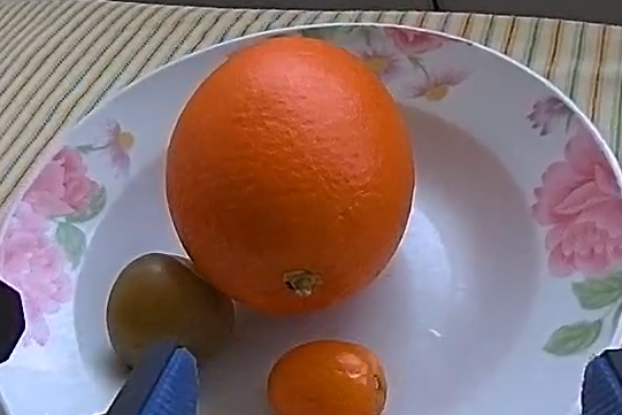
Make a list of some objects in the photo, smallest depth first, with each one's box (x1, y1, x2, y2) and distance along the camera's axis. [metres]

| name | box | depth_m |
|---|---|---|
| large orange | [166, 37, 415, 315] | 0.158 |
| green olive fruit | [106, 253, 235, 368] | 0.172 |

